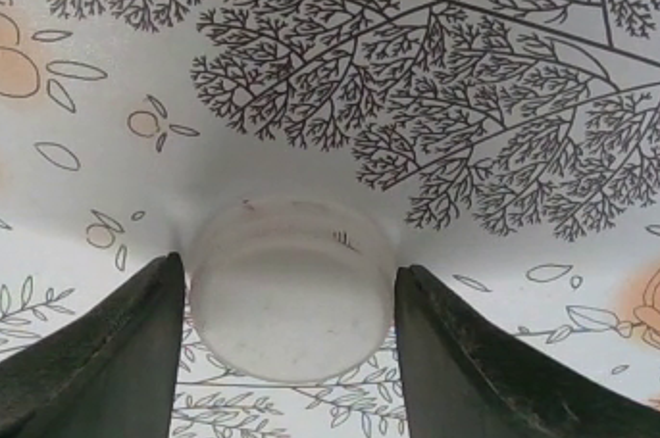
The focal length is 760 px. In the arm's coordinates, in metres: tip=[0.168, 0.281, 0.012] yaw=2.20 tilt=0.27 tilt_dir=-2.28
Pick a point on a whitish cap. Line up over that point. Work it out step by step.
Whitish cap: at (289, 308)
Going straight down, the gripper lands at: (287, 276)
Offset right in the picture ~ 0.002 m
Offset up in the picture ~ 0.004 m
Picture right, in the arm's axes = (cos(yaw), sin(yaw)) = (cos(2.20), sin(2.20)) = (-0.589, 0.808)
Picture up, in the arm's axes = (-sin(yaw), cos(yaw)) = (-0.808, -0.589)
Move = offset right * picture right + offset up * picture up = 0.002 * (-0.589, 0.808) + 0.004 * (-0.808, -0.589) = (-0.004, -0.001) m
New position = tip + move = (0.168, 0.281) + (-0.004, -0.001) = (0.164, 0.280) m
Distance to move = sqrt((-0.004)**2 + (-0.001)**2) = 0.004 m
Lined up already (within 0.02 m)? 0.004 < 0.02, so yes
